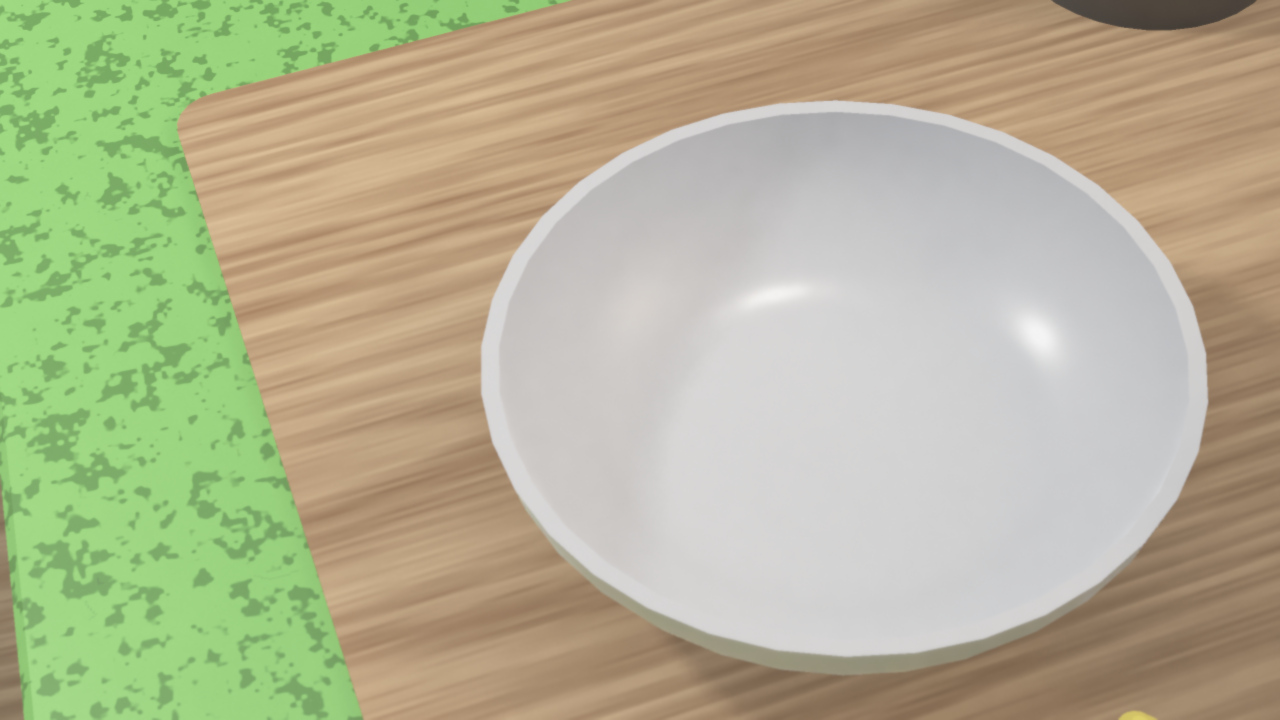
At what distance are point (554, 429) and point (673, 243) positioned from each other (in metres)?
0.048

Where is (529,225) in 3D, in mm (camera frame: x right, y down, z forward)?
(-22, -27, 439)

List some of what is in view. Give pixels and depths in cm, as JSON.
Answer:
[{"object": "bowl", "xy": [843, 385], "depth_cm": 40.5}]

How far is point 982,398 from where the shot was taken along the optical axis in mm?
402

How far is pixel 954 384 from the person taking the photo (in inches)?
15.92

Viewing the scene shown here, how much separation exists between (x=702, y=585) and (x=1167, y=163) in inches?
5.56

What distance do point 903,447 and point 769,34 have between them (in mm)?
117

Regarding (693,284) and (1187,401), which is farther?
(693,284)

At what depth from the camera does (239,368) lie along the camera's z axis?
1.382 ft

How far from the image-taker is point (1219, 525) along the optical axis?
1.270 ft

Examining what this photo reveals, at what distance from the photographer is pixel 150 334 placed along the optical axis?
16.83 inches

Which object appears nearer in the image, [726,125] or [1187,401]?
[1187,401]

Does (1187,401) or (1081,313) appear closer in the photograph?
(1187,401)

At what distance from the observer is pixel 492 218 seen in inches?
17.36

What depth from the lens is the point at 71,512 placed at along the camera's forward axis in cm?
40.1

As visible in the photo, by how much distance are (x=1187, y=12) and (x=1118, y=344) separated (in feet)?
0.349

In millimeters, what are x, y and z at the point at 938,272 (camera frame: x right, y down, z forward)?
(56, -16, 415)

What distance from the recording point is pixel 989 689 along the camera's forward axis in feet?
1.205
